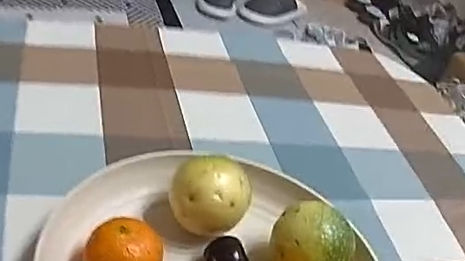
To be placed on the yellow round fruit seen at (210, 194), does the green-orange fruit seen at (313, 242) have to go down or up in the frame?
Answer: up
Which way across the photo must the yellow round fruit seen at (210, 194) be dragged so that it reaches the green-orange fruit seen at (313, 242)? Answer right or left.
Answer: right
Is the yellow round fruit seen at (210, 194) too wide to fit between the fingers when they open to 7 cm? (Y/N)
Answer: N
